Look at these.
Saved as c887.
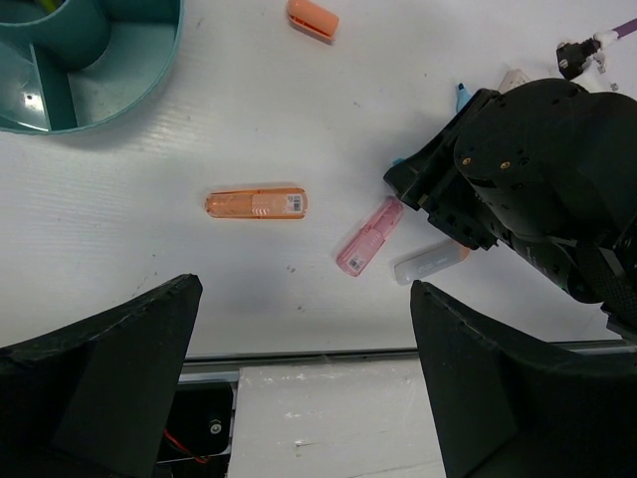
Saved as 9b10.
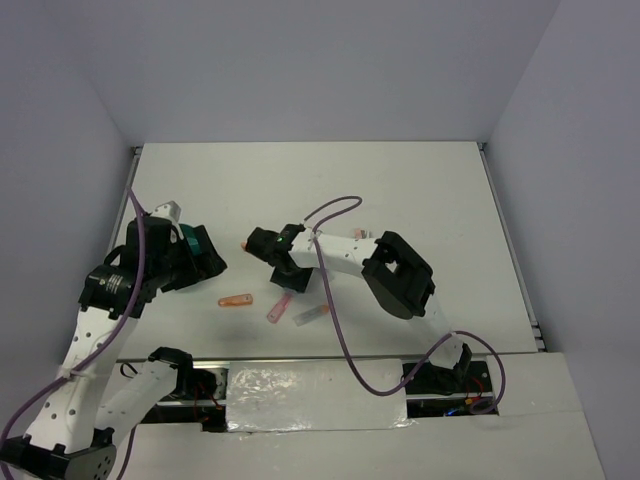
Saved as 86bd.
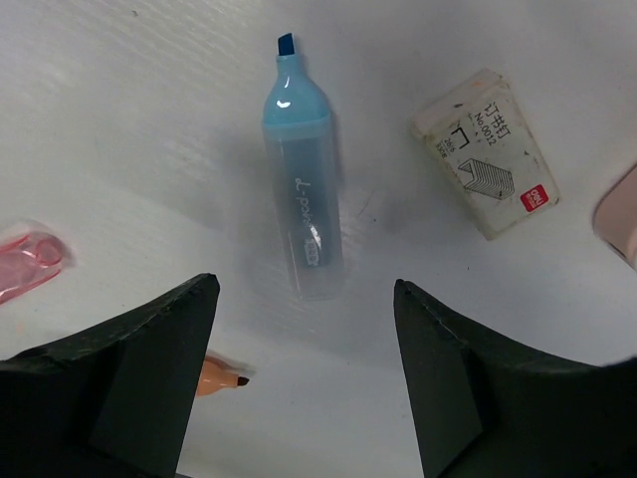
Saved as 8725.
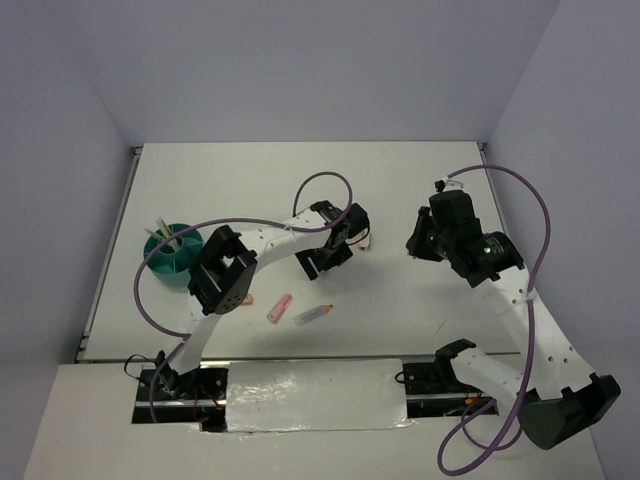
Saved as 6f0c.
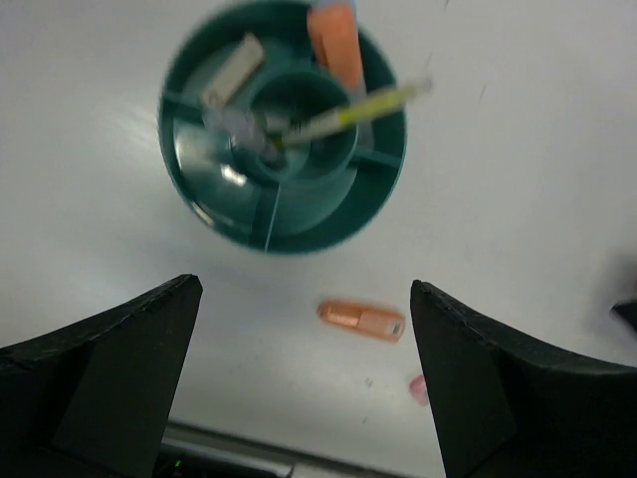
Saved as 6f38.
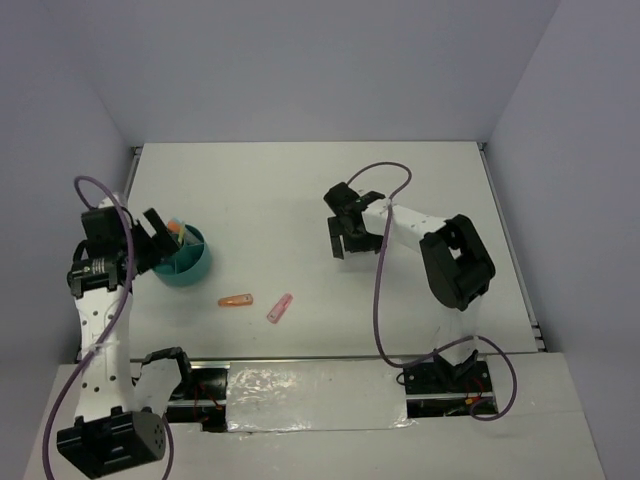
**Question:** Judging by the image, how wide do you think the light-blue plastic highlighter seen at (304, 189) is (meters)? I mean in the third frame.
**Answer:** 0.026 m

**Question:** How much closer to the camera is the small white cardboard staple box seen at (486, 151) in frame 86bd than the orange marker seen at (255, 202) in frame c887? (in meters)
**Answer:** 0.193 m

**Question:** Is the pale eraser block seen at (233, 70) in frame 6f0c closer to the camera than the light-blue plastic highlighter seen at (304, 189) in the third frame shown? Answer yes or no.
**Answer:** no

